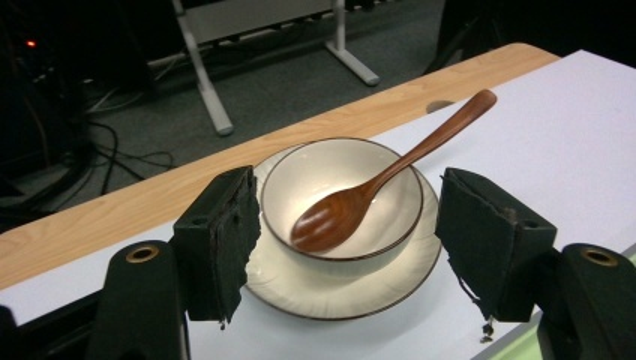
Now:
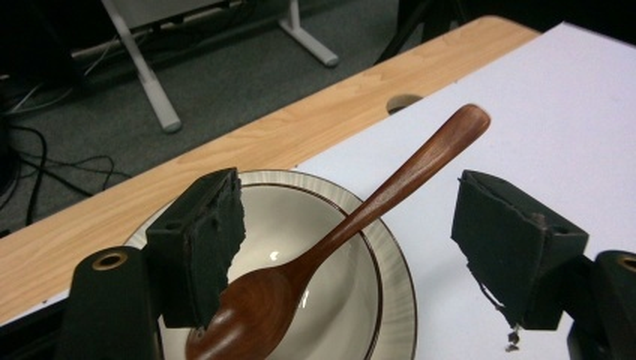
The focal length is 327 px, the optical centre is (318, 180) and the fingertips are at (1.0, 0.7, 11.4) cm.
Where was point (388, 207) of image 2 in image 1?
[426, 152]
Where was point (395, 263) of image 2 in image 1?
[431, 200]
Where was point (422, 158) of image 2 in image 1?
[451, 121]
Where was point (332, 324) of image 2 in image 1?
[384, 234]
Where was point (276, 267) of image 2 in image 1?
[354, 187]
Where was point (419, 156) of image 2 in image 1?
[450, 120]
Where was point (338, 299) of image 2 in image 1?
[388, 220]
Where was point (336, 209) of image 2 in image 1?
[391, 152]
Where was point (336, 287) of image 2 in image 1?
[388, 212]
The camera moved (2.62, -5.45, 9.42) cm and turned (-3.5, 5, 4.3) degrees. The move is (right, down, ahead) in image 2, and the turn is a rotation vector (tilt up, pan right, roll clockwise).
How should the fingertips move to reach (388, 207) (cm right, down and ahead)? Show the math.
Match in image 1: (426, 152)
Lens distortion: small
Corrected for the turn = (426, 152) rotated by (3.5, -5, -4.3) degrees = (393, 126)
Parallax in y = 126 − 207 = -81 px
Pixels from centre = 126 − 180 = -54 px
Depth = (focal length × move down − pixels from centre × move ahead) / parallax = (327 × (-5.45) − (-54) × 9.42) / (-81) = (-1782.15 − (-508.68)) / (-81) = -1273.47 / (-81) = 15.7 cm
Right of the camera = (x − centre x) × depth / focal length = (388 − 318) × 15.7 / 327 = 3.4 cm
Down from the camera = (y − centre y) × depth / focal length = (207 − 180) × 15.7 / 327 = 1.3 cm
From the fingertips = (right, down, depth) − fingertips = (3.4, 1.3, 15.7) − (1.0, 0.7, 11.4) = (2.4, 0.6, 4.3) cm
Between the fingers? no
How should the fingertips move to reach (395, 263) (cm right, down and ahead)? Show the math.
Match in image 1: (431, 200)
Lens distortion: small
Corrected for the turn = (431, 200) rotated by (3.5, -5, -4.3) degrees = (400, 173)
Parallax in y = 173 − 263 = -90 px
Pixels from centre = 173 − 180 = -7 px
Depth = (focal length × move down − pixels from centre × move ahead) / parallax = (327 × (-5.45) − (-7) × 9.42) / (-90) = (-1782.15 − (-65.94)) / (-90) = -1716.21 / (-90) = 19.1 cm
Right of the camera = (x − centre x) × depth / focal length = (395 − 318) × 19.1 / 327 = 4.5 cm
Down from the camera = (y − centre y) × depth / focal length = (263 − 180) × 19.1 / 327 = 4.8 cm
From the fingertips = (right, down, depth) − fingertips = (4.5, 4.8, 19.1) − (1.0, 0.7, 11.4) = (3.5, 4.1, 7.7) cm
Between the fingers? no
